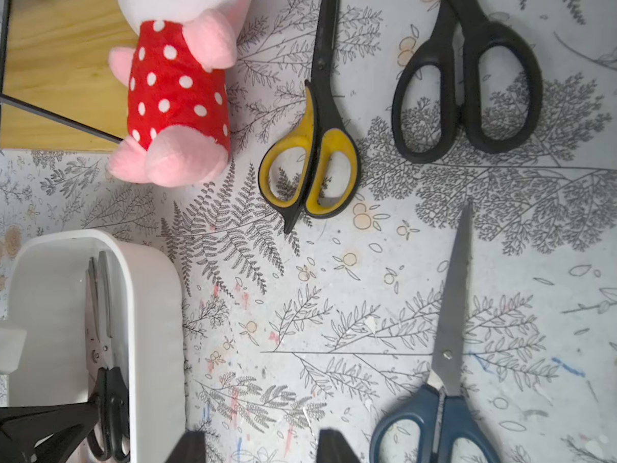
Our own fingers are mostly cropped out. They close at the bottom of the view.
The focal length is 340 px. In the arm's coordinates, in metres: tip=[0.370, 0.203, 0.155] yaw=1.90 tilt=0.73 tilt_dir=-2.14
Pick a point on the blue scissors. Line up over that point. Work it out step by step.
Blue scissors: pixel (420, 410)
Spot straight below the gripper: (371, 358)
Error right in the image: about 0.027 m
Error up in the image: about -0.023 m
Image right, in the arm's axes = (cos(yaw), sin(yaw)) = (cos(1.90), sin(1.90)) = (-0.323, 0.946)
Image up, in the arm's axes = (-sin(yaw), cos(yaw)) = (-0.946, -0.323)
Move = error right * image right + error up * image up = 0.027 * (-0.323, 0.946) + (-0.023) * (-0.946, -0.323) = (0.013, 0.033) m
Goal = tip + move = (0.370, 0.203) + (0.013, 0.033) = (0.383, 0.236) m
Distance to move = sqrt(0.013^2 + 0.033^2) = 0.035 m
Already lined up (within 0.02 m)? 0.035 >= 0.02, so no
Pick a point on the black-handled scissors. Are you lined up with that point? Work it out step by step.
Black-handled scissors: pixel (484, 35)
Spot straight below the gripper: (371, 358)
Error right in the image: about 0.066 m
Error up in the image: about 0.169 m
Image right, in the arm's axes = (cos(yaw), sin(yaw)) = (cos(1.90), sin(1.90)) = (-0.323, 0.946)
Image up, in the arm's axes = (-sin(yaw), cos(yaw)) = (-0.946, -0.323)
Move = error right * image right + error up * image up = 0.066 * (-0.323, 0.946) + 0.169 * (-0.946, -0.323) = (-0.181, 0.008) m
Goal = tip + move = (0.370, 0.203) + (-0.181, 0.008) = (0.189, 0.211) m
Distance to move = sqrt((-0.181)^2 + 0.008^2) = 0.181 m
Lined up (within 0.02 m)? 0.181 >= 0.02, so no
